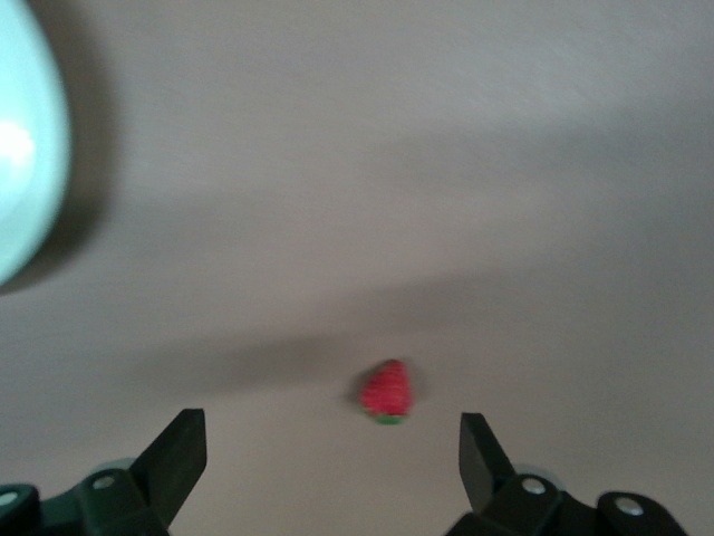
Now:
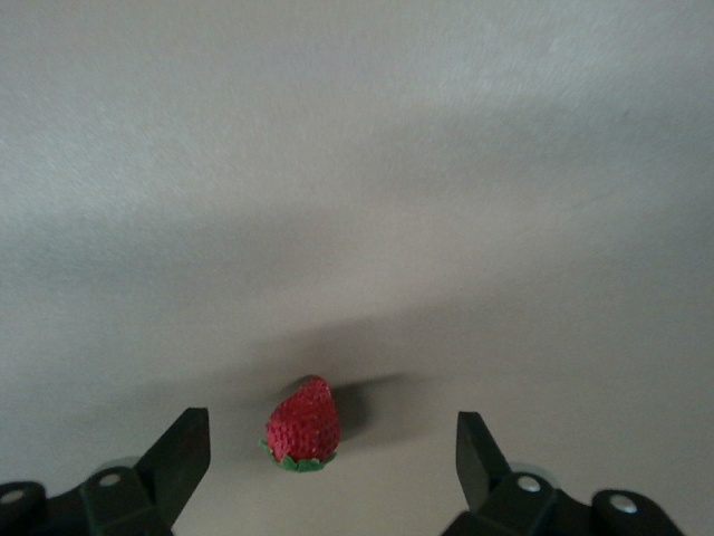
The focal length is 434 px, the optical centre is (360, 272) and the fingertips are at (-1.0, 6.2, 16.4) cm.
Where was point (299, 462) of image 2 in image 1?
[386, 417]
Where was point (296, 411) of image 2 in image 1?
[385, 383]
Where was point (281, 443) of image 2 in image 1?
[374, 404]
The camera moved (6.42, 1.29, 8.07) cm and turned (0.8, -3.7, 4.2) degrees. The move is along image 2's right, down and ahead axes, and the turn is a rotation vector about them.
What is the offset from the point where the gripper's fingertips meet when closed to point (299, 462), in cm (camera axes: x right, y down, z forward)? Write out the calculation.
In image 1: (386, 417)
Lens distortion: small
With the camera's turn undone = (386, 417) rotated by (-0.8, 3.7, -4.2) degrees = (425, 421)
Disparity in x = 425 − 299 = 126 px
Pixels from centre = 425 − 360 = 65 px
Depth = (focal length × move right − pixels from centre × move ahead) ÷ disparity = (434 × 6.42 − 65 × 8.07) ÷ 126 = (2786.28 − 524.55) ÷ 126 = 2261.73 ÷ 126 = 18.0 cm
Right of the camera = (x − centre x) × depth ÷ focal length = (299 − 360) × 18.0 ÷ 434 = -2.5 cm
Down from the camera = (y − centre y) × depth ÷ focal length = (462 − 272) × 18.0 ÷ 434 = 7.9 cm
From the fingertips = (right, down, depth) − fingertips = (-2.5, 7.9, 18.0) − (-1.0, 6.2, 16.4) = (-1.5, 1.7, 1.6) cm
Between the fingers? maybe
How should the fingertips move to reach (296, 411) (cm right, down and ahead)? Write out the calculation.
In image 1: (385, 383)
Lens distortion: small
With the camera's turn undone = (385, 383) rotated by (-0.8, 3.7, -4.2) degrees = (422, 387)
Disparity in x = 422 − 296 = 126 px
Pixels from centre = 422 − 360 = 62 px
Depth = (focal length × move right − pixels from centre × move ahead) ÷ disparity = (434 × 6.42 − 62 × 8.07) ÷ 126 = (2786.28 − 500.34) ÷ 126 = 2285.94 ÷ 126 = 18.1 cm
Right of the camera = (x − centre x) × depth ÷ focal length = (296 − 360) × 18.1 ÷ 434 = -2.7 cm
Down from the camera = (y − centre y) × depth ÷ focal length = (411 − 272) × 18.1 ÷ 434 = 5.8 cm
From the fingertips = (right, down, depth) − fingertips = (-2.7, 5.8, 18.1) − (-1.0, 6.2, 16.4) = (-1.7, -0.4, 1.7) cm
Between the fingers? no
